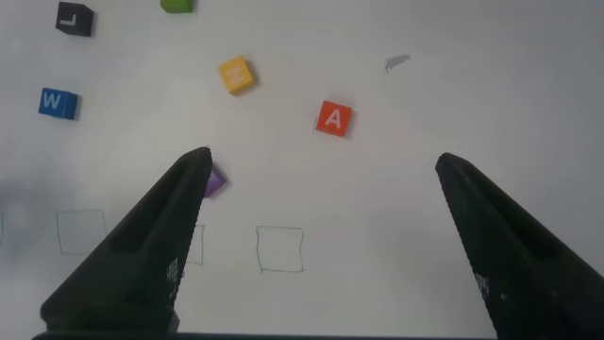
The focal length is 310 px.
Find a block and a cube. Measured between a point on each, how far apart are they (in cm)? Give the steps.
Block: pixel (58, 100), depth ~ 33.3 cm
Cube: pixel (236, 74), depth ~ 31.8 cm
Offset in the image plane ~ 20.1 cm
Depth offset = 33.3 - 31.8 = 1.5 cm
Total distance = sqrt(offset in the image plane**2 + depth offset**2) = sqrt(20.1**2 + 1.5**2) = 20.2 cm
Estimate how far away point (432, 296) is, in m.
0.319
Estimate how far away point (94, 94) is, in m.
0.346
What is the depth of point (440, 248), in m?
0.319
